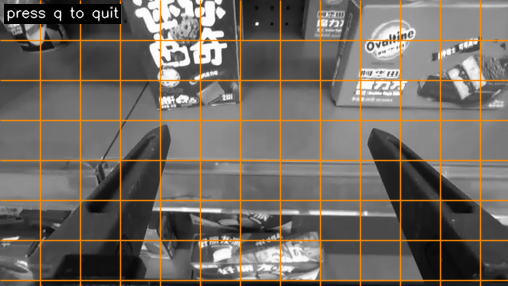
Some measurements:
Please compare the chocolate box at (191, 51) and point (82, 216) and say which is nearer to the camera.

Point (82, 216).

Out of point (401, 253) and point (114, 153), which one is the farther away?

Point (401, 253).

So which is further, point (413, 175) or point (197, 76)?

Point (197, 76).

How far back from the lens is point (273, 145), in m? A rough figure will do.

About 0.25 m.

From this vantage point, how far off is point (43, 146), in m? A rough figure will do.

About 0.25 m.

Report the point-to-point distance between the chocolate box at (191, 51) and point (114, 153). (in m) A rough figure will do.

About 0.12 m.

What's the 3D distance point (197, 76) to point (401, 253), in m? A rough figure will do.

About 0.62 m.

